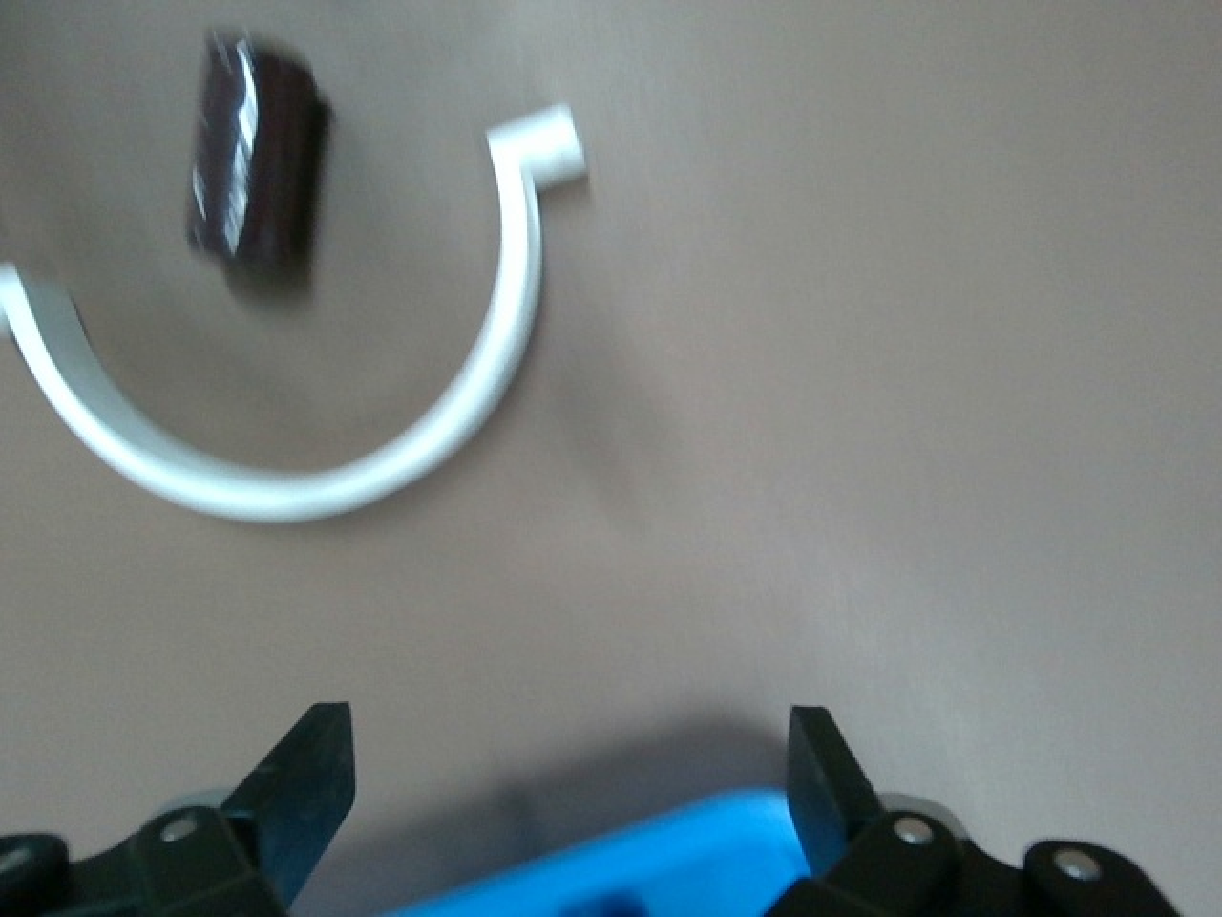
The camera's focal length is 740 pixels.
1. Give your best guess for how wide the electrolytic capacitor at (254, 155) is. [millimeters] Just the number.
36
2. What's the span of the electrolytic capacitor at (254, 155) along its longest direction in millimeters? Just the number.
72
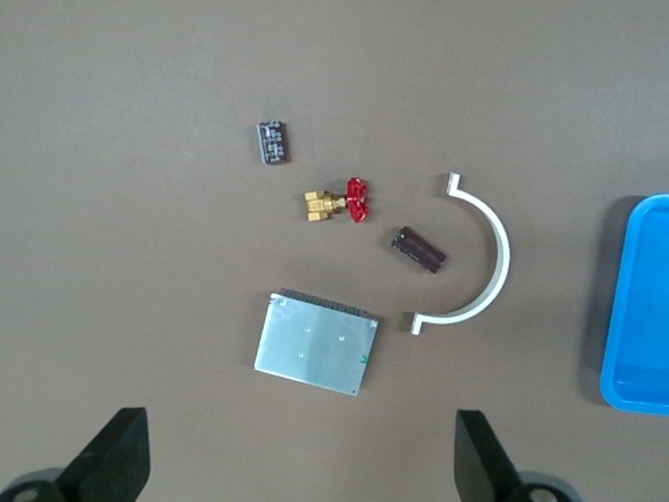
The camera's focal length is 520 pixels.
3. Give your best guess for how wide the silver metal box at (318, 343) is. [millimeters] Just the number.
133
